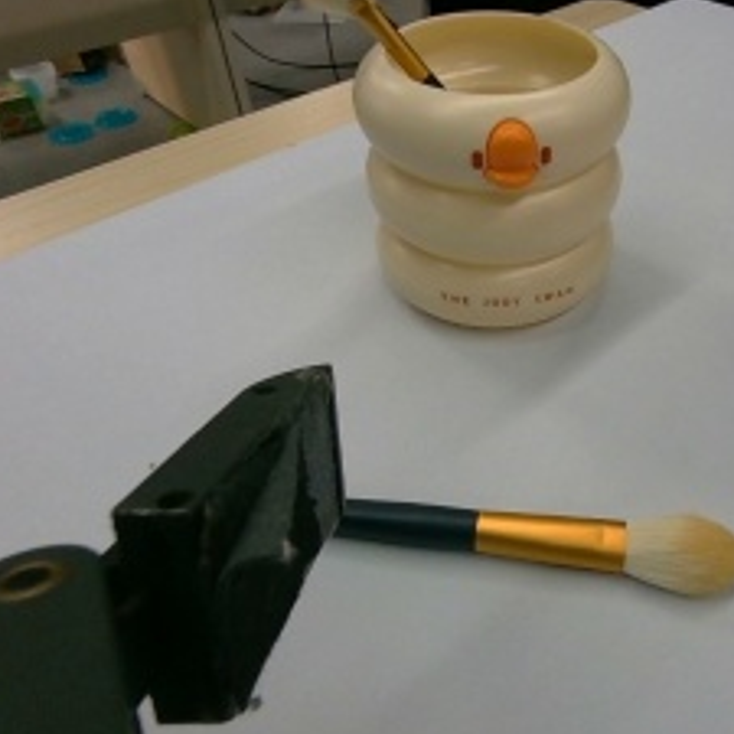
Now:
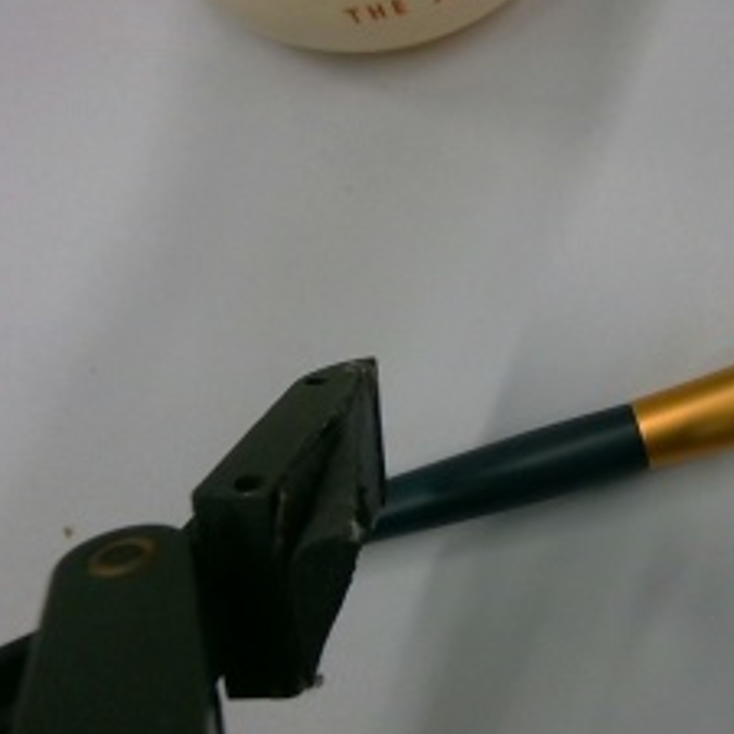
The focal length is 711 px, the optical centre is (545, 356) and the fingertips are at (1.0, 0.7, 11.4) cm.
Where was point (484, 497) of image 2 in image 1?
[377, 525]
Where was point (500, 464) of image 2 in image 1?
[395, 511]
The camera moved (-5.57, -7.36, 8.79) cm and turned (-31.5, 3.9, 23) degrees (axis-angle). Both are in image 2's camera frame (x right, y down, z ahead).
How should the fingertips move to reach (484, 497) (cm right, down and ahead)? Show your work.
Match in image 1: (377, 525)
Lens distortion: small
Corrected for the turn = (377, 525) rotated by (31.5, -3.9, -23) degrees = (327, 199)
Parallax in y = 199 - 497 = -298 px
Pixels from centre = 199 - 356 = -157 px
Depth = (focal length * move down - pixels from centre * move ahead) / parallax = (711 * (-7.36) - (-157) * 8.79) / (-298) = (-5232.96 - (-1380.03)) / (-298) = -3852.93 / (-298) = 12.9 cm
Right of the camera = (x - centre x) * depth / focal length = (484 - 545) * 12.9 / 711 = -1.1 cm
Down from the camera = (y - centre y) * depth / focal length = (497 - 356) * 12.9 / 711 = 2.6 cm
Offset = (right, down, depth) - fingertips = (-1.1, 2.6, 12.9) - (1.0, 0.7, 11.4) = (-2.1, 1.9, 1.5) cm
Between the fingers? no
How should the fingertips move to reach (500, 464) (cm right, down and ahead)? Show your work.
Match in image 1: (395, 511)
Lens distortion: small
Corrected for the turn = (395, 511) rotated by (31.5, -3.9, -23) degrees = (336, 179)
Parallax in y = 179 - 464 = -285 px
Pixels from centre = 179 - 356 = -177 px
Depth = (focal length * move down - pixels from centre * move ahead) / parallax = (711 * (-7.36) - (-177) * 8.79) / (-285) = (-5232.96 - (-1555.83)) / (-285) = -3677.13 / (-285) = 12.9 cm
Right of the camera = (x - centre x) * depth / focal length = (500 - 545) * 12.9 / 711 = -0.8 cm
Down from the camera = (y - centre y) * depth / focal length = (464 - 356) * 12.9 / 711 = 2.0 cm
Offset = (right, down, depth) - fingertips = (-0.8, 2.0, 12.9) - (1.0, 0.7, 11.4) = (-1.8, 1.3, 1.5) cm
Between the fingers? maybe
